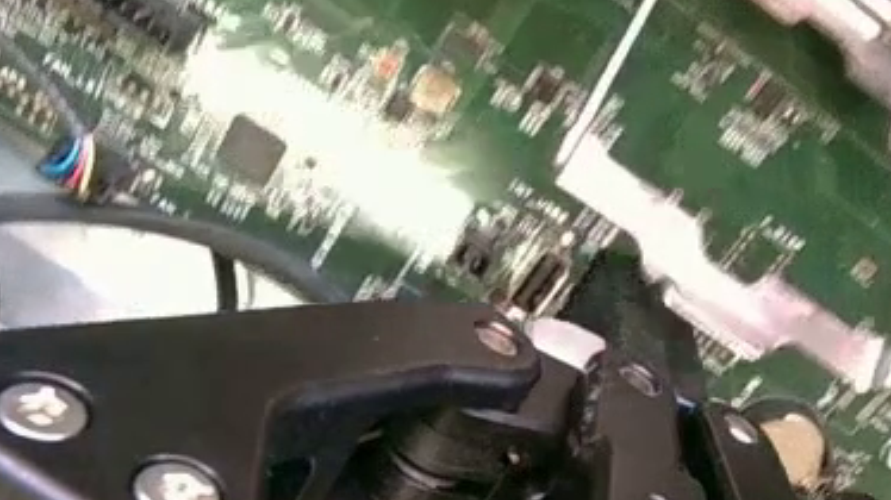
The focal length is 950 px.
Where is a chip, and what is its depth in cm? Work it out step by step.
Location: (248, 153)
Edge pixels: (225, 137), (276, 168)
Size in pixels = √((276 − 225)² + (168 − 137)²) = 60 px
Actual size ≈ 1.1 cm
Distance = focal length × actual size ÷ size in pixels = 950 × 1.1 ÷ 60 = 17.4 cm
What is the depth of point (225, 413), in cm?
7.9
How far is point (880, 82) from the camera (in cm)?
16.8
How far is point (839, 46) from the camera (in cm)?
16.6
